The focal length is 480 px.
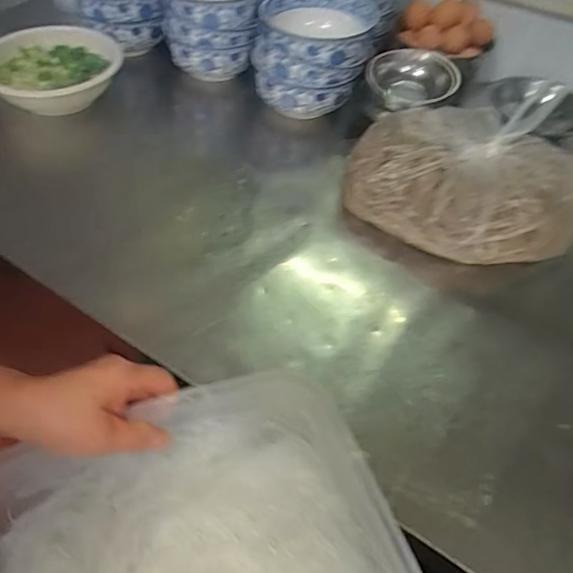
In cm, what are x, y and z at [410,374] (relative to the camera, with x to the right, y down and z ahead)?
(12.8, 9.2, 53.1)

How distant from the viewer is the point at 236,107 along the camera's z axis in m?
0.78

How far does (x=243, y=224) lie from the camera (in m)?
0.62

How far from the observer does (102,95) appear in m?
0.69

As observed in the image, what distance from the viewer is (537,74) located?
2.741ft

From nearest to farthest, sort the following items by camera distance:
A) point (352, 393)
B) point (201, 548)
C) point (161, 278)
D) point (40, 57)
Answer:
1. point (201, 548)
2. point (352, 393)
3. point (161, 278)
4. point (40, 57)

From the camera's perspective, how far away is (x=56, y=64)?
28.64 inches

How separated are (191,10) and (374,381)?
57.6cm

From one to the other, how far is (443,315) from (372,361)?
0.379ft

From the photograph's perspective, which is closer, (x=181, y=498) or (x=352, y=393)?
(x=181, y=498)

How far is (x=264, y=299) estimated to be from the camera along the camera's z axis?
56.0 cm

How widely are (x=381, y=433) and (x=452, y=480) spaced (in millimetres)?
72

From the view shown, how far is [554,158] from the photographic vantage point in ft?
2.08

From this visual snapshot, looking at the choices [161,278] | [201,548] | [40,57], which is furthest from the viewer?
[40,57]

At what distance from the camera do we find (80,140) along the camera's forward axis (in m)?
0.75

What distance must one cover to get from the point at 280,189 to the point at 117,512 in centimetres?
46.0

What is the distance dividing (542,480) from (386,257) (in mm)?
282

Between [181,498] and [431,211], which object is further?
[431,211]

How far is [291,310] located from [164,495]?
10.34 inches

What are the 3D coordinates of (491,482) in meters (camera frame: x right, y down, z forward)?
(0.185, 0.178, 0.475)

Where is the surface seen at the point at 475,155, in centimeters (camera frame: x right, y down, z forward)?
(22.6, -15.9, 59.9)

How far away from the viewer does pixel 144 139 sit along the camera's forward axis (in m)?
0.76

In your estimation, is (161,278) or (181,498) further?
(161,278)
